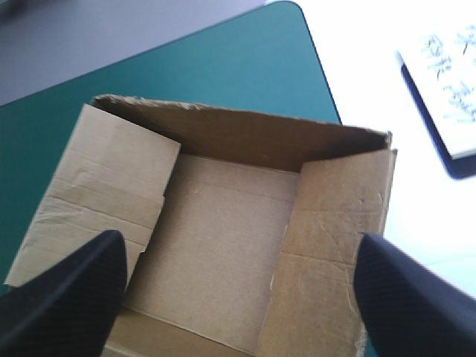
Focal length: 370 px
**Question:** Tell me how far into the scene the tray at (222, 224) sits, measured from the camera.
A. 185 millimeters
B. 847 millimeters
C. 396 millimeters
D. 1812 millimeters
**Answer:** C

**Question:** L/R offset to the tray at (222, 224) from the tips? A rough figure will do.
**Answer:** 18 millimeters to the left.

